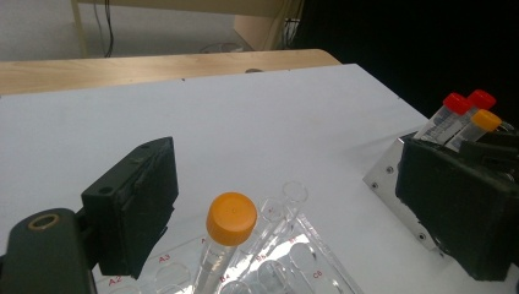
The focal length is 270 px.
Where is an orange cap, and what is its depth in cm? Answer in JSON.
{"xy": [231, 216], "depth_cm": 11.2}
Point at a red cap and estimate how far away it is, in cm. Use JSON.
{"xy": [457, 103], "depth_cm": 24.1}
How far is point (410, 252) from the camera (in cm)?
27.1
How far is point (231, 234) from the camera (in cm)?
10.8
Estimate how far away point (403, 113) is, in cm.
48.4
